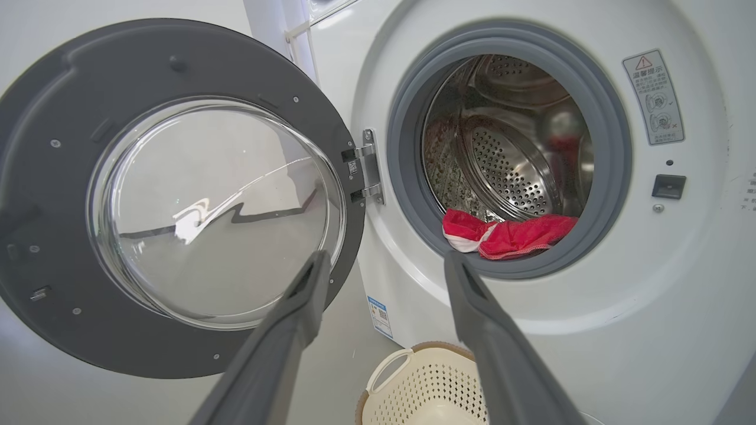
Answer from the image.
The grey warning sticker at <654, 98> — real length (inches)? My estimate is 3.2 in.
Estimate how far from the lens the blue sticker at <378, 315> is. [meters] Somewhere near 0.693 m.
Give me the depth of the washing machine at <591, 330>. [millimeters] 332 mm or so.
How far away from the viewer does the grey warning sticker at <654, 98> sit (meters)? 0.236 m or so.
